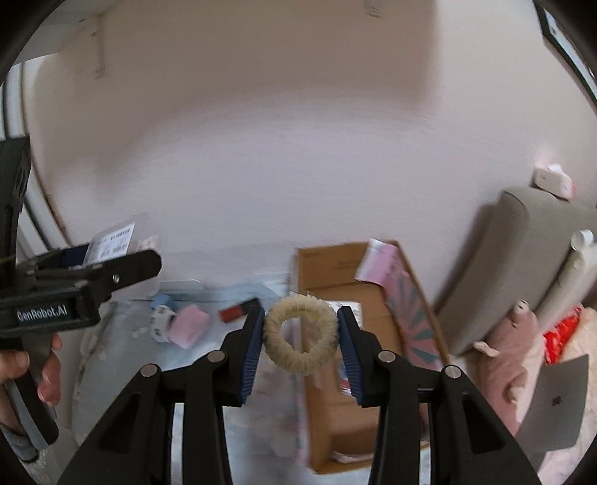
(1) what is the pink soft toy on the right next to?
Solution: it's next to the grey laptop.
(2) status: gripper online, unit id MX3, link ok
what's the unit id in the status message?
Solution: MX3
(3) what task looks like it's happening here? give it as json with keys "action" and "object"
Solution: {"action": "holding", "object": "beige ring"}
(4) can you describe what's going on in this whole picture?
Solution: a black gripper with blue-lined fingertips is in front of a pale table against a plain wall, with a beige ring between its fingers. there's an open brown box and a few small items on the table, and another black device held by a person on the left. on the right there's a grey padded piece of furniture, a pink soft toy and a grey laptop.
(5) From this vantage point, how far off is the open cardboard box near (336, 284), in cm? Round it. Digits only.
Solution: 43
